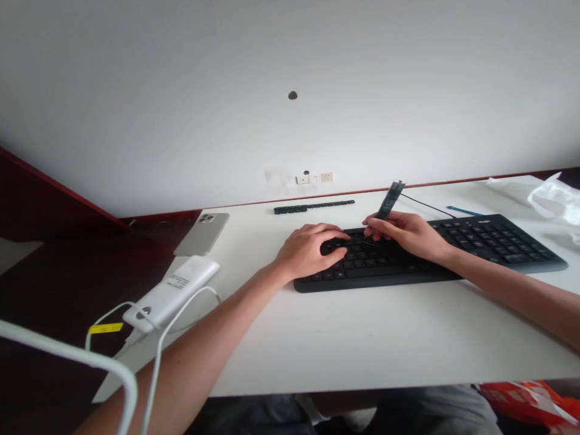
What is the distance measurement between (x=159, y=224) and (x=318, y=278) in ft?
6.595

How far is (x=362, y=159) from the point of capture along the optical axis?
1220mm

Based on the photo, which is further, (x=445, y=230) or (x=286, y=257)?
(x=445, y=230)

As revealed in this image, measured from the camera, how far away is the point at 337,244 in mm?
365

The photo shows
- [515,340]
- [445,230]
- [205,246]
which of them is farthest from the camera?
[205,246]

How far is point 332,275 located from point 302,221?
0.187 meters

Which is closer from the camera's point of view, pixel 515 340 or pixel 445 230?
pixel 515 340

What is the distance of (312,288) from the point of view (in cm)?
30.5

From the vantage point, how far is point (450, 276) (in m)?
0.277

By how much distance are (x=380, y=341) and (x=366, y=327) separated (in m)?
0.023

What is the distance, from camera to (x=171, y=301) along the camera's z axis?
310mm

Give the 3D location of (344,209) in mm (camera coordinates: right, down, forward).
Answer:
(135, -25, 452)

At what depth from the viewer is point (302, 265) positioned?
0.292m

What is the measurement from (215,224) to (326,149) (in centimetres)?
102.6

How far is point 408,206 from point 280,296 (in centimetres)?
37.9

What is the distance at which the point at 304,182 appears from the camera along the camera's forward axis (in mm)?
1337

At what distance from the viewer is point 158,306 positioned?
30.7 cm

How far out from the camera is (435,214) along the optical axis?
0.389 metres

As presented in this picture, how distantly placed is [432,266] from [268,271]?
0.261m

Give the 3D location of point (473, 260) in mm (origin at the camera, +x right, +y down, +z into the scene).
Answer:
(245, 75, 233)

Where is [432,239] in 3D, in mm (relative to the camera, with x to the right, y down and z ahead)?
(207, 42, 259)

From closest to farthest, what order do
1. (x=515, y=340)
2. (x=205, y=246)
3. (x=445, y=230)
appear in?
1. (x=515, y=340)
2. (x=445, y=230)
3. (x=205, y=246)
